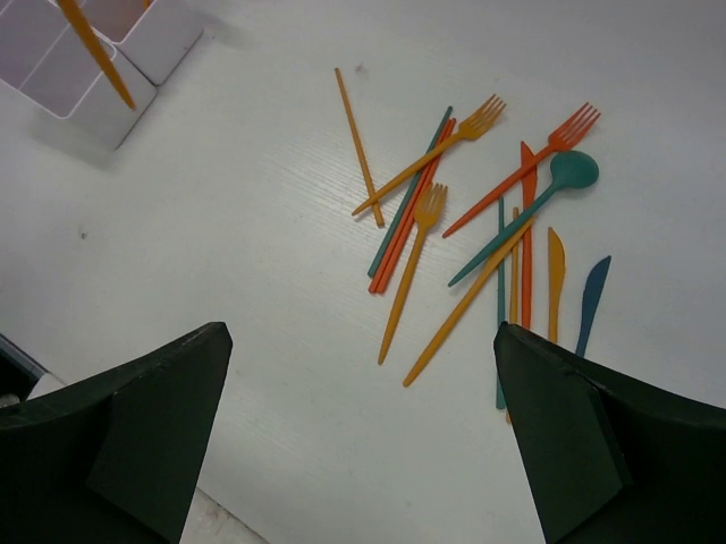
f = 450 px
Operator: The surface at 112,473 from the surface at 380,60, distance (centimeters)? A rough figure will do.
Robot: 47cm
Operator: The surface at 72,205 and the surface at 141,434: which is further from the camera?
Robot: the surface at 72,205
Operator: Check: the surface at 187,252 nearer than 24cm to camera? Write 1 for yes and 0 for no.
Robot: 0
Operator: Estimate depth: the surface at 380,60. Measure in centimeters. A rough figure will do.
Robot: 47cm
